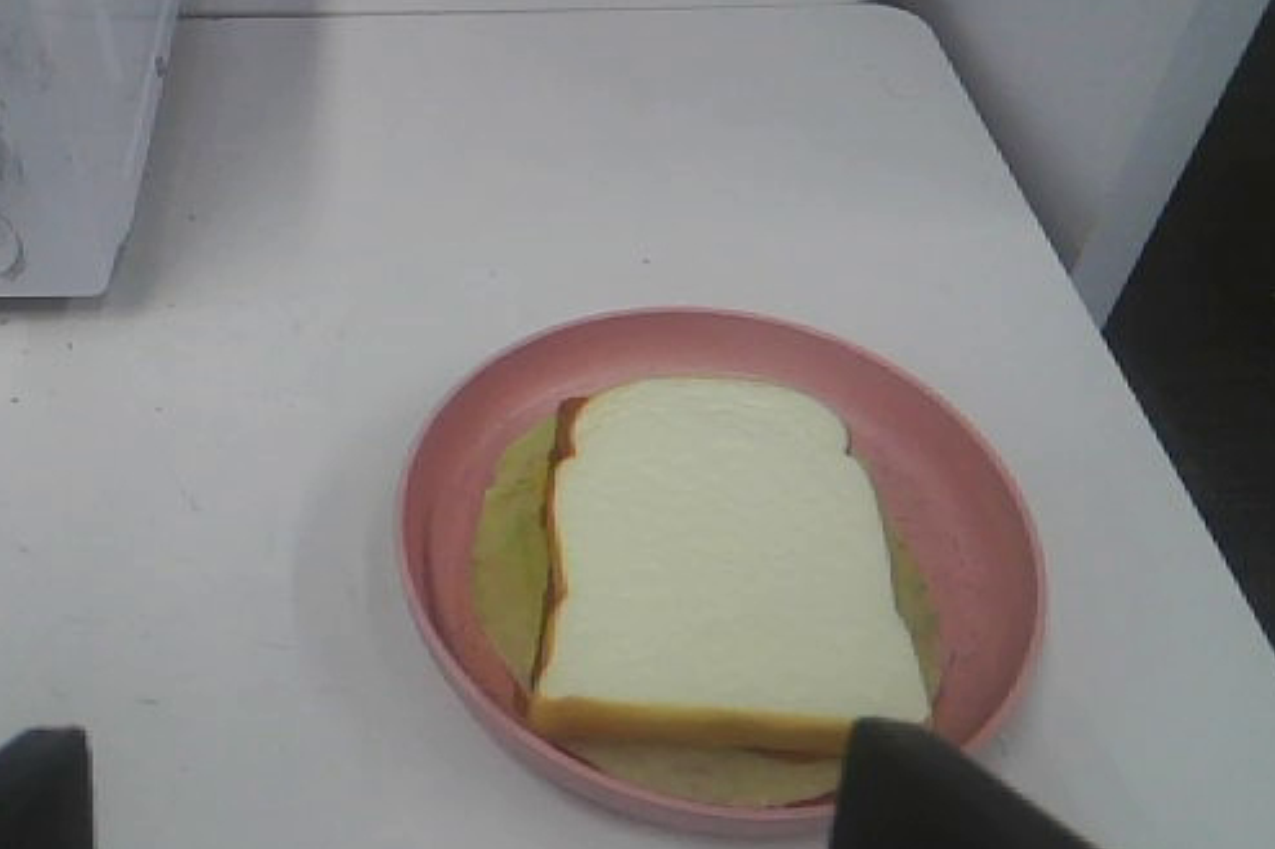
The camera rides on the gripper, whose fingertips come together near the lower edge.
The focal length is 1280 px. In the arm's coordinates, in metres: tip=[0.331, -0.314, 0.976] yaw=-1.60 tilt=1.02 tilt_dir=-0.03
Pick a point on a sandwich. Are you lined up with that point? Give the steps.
Sandwich: at (726, 558)
Spot straight below the gripper: below the image
Gap right in the image ≈ 0.084 m
Gap up in the image ≈ 0.167 m
Image right, in the arm's axes = (cos(yaw), sin(yaw)) = (cos(-1.60), sin(-1.60)) = (-0.029, -1.000)
Image up, in the arm's axes = (-sin(yaw), cos(yaw)) = (1.000, -0.029)
Move = gap right · image right + gap up · image up = 0.084 · (-0.029, -1.000) + 0.167 · (1.000, -0.029) = (0.165, -0.089) m
Target = tip + move = (0.331, -0.314) + (0.165, -0.089) = (0.496, -0.403) m
Distance to move = √(0.165² + (-0.089)²) = 0.187 m
Lined up (within 0.02 m)? 0.187 ≥ 0.02, so no
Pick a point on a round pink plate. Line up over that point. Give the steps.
Round pink plate: at (987, 509)
Spot straight below the gripper: below the image
Gap right in the image ≈ 0.184 m
Gap up in the image ≈ 0.207 m
Image right, in the arm's axes = (cos(yaw), sin(yaw)) = (cos(-1.60), sin(-1.60)) = (-0.029, -1.000)
Image up, in the arm's axes = (-sin(yaw), cos(yaw)) = (1.000, -0.029)
Move = gap right · image right + gap up · image up = 0.184 · (-0.029, -1.000) + 0.207 · (1.000, -0.029) = (0.202, -0.190) m
Target = tip + move = (0.331, -0.314) + (0.202, -0.190) = (0.533, -0.504) m
Distance to move = √(0.202² + (-0.190)²) = 0.277 m
Lined up to begin with (within 0.02 m)? 0.277 ≥ 0.02, so no
